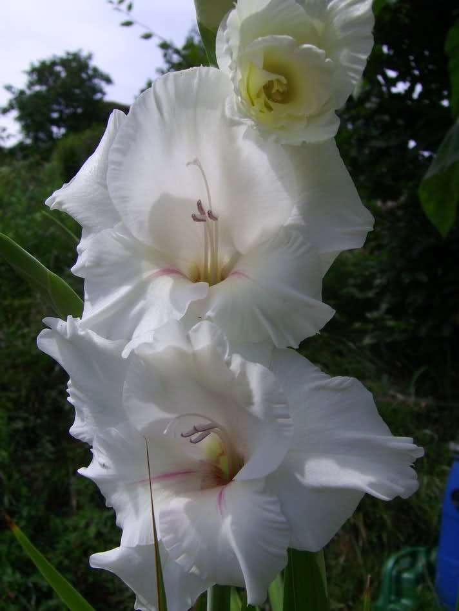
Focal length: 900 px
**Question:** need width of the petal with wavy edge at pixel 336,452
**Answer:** I'd estimate 5.0 cm.

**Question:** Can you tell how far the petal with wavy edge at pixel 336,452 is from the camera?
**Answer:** Somewhere near 28.8 cm.

